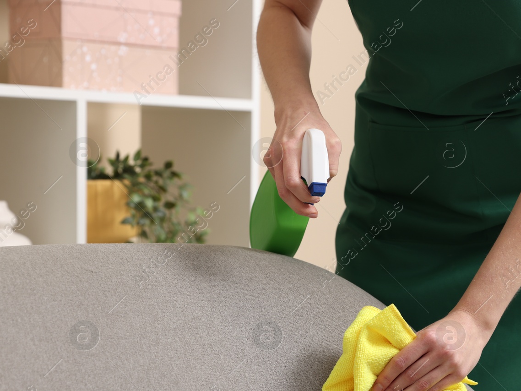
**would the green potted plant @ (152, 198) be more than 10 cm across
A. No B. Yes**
B.

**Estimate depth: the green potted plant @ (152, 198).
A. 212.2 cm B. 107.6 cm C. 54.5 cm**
A.

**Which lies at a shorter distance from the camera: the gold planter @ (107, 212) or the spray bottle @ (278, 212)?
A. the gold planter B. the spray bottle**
B.

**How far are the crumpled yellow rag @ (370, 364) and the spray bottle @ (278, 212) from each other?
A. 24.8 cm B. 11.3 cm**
A.

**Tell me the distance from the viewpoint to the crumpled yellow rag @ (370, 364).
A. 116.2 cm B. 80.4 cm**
A.

